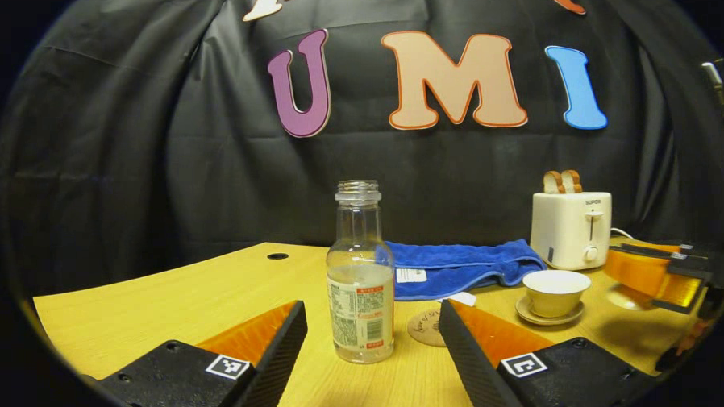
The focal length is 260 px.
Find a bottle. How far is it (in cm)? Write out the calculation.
Location: (359, 259)
Edges: (327, 272), (393, 272)
Span in pixels = 393 - 327 = 66 px
Physical span ≈ 5.5 cm
Depth = focal length · physical span / span in pixels = 260 · 5.5 / 66 = 21.7 cm
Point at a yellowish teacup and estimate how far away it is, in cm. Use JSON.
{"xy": [556, 287], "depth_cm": 22.8}
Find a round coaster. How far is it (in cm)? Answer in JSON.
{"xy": [424, 323], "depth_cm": 28.0}
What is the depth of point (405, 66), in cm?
55.9
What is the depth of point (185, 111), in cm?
69.0
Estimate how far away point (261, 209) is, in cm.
72.4
